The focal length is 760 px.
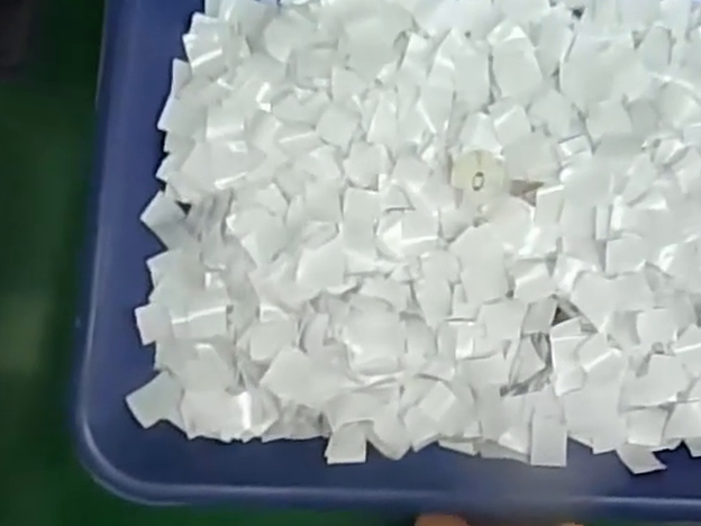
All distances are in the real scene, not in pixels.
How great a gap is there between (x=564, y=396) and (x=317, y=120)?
0.159 metres

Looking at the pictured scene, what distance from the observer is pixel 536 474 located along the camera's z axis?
0.317 metres

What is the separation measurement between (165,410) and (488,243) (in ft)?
0.495

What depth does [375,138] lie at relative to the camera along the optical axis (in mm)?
334

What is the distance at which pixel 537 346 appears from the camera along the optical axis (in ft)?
1.057

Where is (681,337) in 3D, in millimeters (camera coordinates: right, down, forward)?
(144, 33, 315)

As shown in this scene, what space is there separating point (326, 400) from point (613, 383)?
12.3cm

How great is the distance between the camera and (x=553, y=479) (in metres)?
0.315

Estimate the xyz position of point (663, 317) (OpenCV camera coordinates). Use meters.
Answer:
(0.136, 0.024, 0.314)

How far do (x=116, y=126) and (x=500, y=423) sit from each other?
20.0cm

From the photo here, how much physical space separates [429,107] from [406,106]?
0.41 inches

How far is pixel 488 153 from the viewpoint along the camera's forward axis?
0.328m

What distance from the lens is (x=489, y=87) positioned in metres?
0.329

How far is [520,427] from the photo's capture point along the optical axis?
12.63 inches

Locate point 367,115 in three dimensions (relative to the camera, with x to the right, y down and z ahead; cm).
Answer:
(0.9, -6.5, 33.3)

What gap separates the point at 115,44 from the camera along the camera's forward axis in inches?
13.00

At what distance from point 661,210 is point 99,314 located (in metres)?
0.237

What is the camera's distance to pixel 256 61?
343 mm
